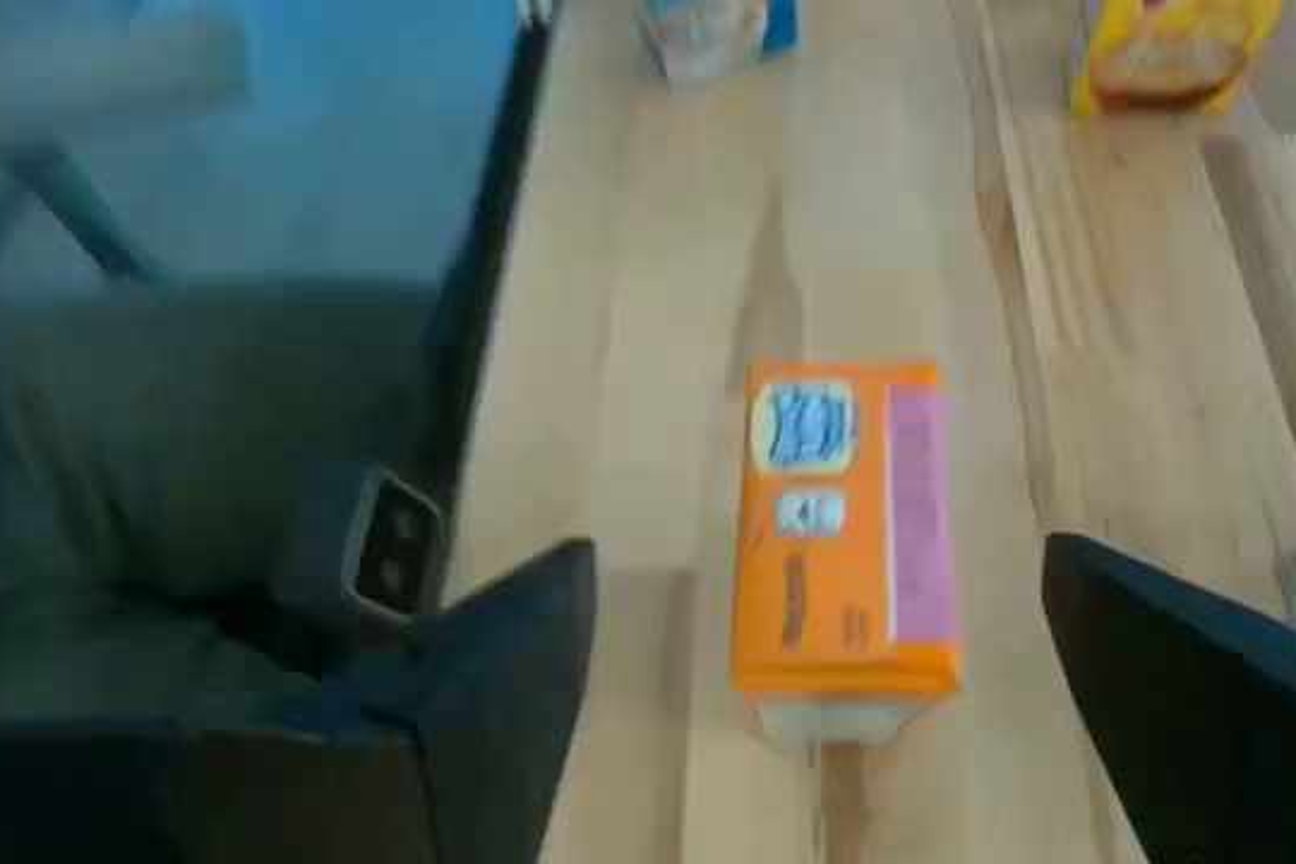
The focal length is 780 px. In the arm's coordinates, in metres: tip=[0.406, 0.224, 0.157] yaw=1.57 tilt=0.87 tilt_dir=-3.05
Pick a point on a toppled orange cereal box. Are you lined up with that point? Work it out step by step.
Toppled orange cereal box: pixel (843, 579)
Going straight down, the gripper lands at: (837, 633)
Offset right in the picture ≈ 0.002 m
Offset up in the picture ≈ 0.010 m
Picture right, in the arm's axes = (cos(yaw), sin(yaw)) = (cos(1.57), sin(1.57)) = (0.001, 1.000)
Picture up, in the arm's axes = (-sin(yaw), cos(yaw)) = (-1.000, 0.001)
Move = offset right × picture right + offset up × picture up = 0.002 × (0.001, 1.000) + 0.010 × (-1.000, 0.001) = (-0.010, 0.002) m
Goal = tip + move = (0.406, 0.224) + (-0.010, 0.002) = (0.396, 0.226) m
Distance to move = √((-0.010)² + 0.002²) = 0.010 m
Lined up (within 0.02 m)? 0.010 < 0.02, so yes
